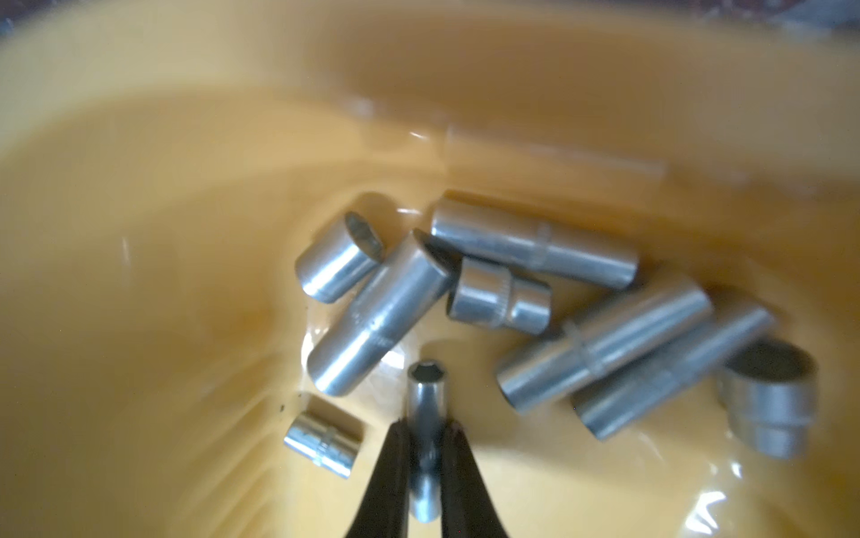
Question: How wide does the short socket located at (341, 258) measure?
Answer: ~1.4cm.

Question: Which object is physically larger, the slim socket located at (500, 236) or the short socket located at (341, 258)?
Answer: The slim socket.

